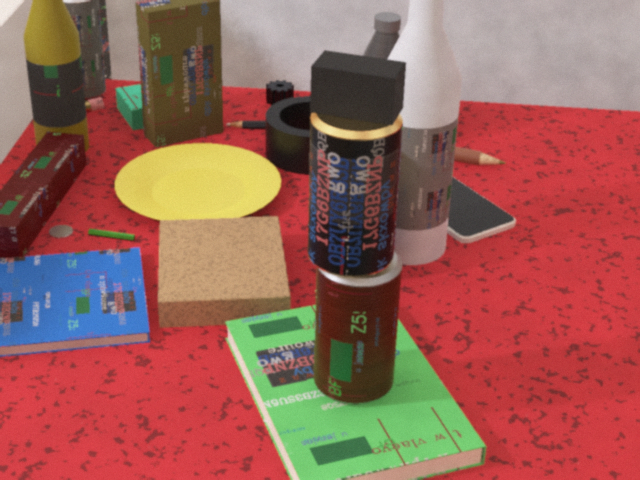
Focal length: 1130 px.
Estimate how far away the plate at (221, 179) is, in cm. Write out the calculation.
Physical size ≈ 17.8 cm
Opposite edges: (115, 183), (280, 178)
Size in the image = sqrt((280 - 115)^2 + (183 - 178)^2) = 165 px
Depth = focal length * physical size / size in the image = 1130 * 17.8 / 165 = 121.9 cm
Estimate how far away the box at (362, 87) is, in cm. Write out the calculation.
Physical size ≈ 6.5 cm
Opposite edges: (311, 80), (403, 94)
Size in the image = sqrt((403 - 311)^2 + (94 - 80)^2) = 93 px
Depth = focal length * physical size / size in the image = 1130 * 6.5 / 93 = 79.0 cm
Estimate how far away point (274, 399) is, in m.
0.916
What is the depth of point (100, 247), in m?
1.139
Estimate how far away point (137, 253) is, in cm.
110.9
